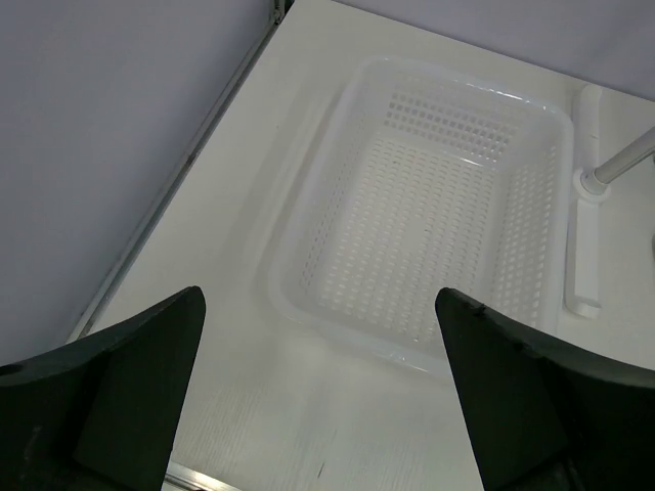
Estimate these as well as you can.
So how far away from us is pixel column 130, row 163 in this picture? Reply in plain English.
=> Relative to the camera, pixel column 130, row 163 sits at a depth of 46.3 centimeters.
Pixel column 110, row 459 and pixel column 266, row 75: which is further from the camera? Reply in plain English.
=> Ranking pixel column 110, row 459 and pixel column 266, row 75 by depth, the farther comes out as pixel column 266, row 75.
Where along the depth axis is pixel column 68, row 266, counting from the camera? Reply in plain English.
=> The depth of pixel column 68, row 266 is 42.2 centimeters.
Work out how far pixel column 603, row 298 is from pixel column 130, row 163. Reply in plain English.
=> The Euclidean distance from pixel column 603, row 298 to pixel column 130, row 163 measures 59.1 centimeters.
From the viewpoint of this shot, is pixel column 179, row 473 under 20 centimeters away?
=> No
Find the depth of pixel column 603, row 298. Reply in plain English.
=> In this image, the depth of pixel column 603, row 298 is roughly 48.3 centimeters.
What's the distance to pixel column 601, row 75 from the camera position? Reply in plain English.
=> The depth at pixel column 601, row 75 is 61.9 centimeters.
